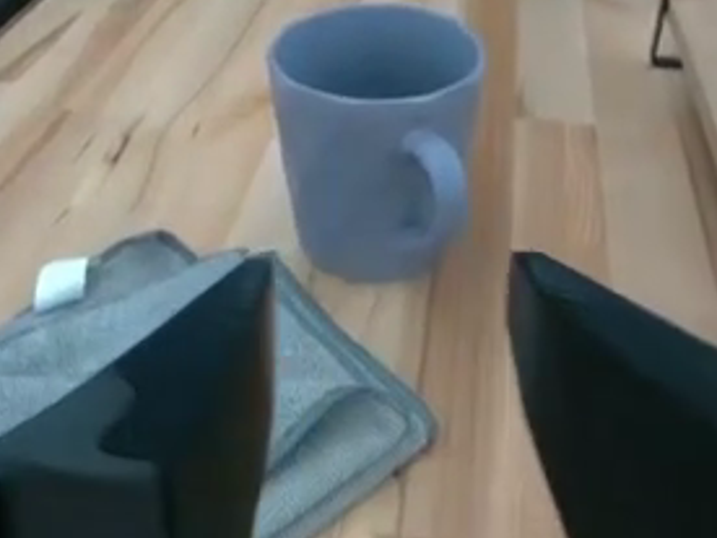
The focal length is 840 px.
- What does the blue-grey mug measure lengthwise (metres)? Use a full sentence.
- Tip to tip, the blue-grey mug measures about 0.125 m.
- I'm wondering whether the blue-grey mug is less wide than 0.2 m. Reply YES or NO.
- YES.
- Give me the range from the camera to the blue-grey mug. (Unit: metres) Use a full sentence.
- In camera coordinates, the blue-grey mug has a depth of 0.319 m.
